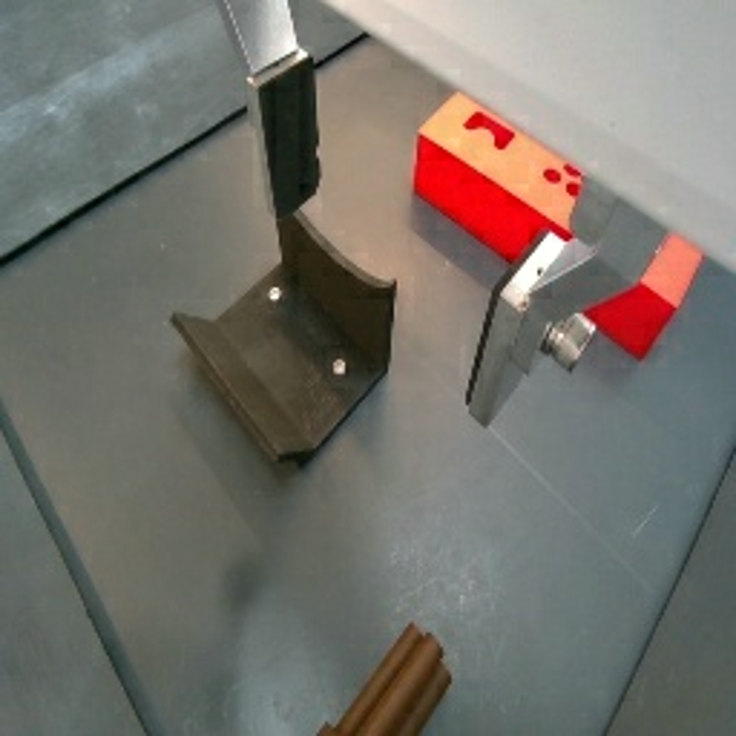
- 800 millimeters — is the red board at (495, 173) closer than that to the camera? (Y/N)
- Y.
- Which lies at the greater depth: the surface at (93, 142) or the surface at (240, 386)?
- The surface at (93, 142).
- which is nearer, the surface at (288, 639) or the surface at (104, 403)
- The surface at (288, 639).
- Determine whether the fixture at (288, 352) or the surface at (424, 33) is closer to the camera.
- The surface at (424, 33).
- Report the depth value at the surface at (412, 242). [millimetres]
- Approximately 405 millimeters.
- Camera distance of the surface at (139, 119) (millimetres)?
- Approximately 430 millimeters.
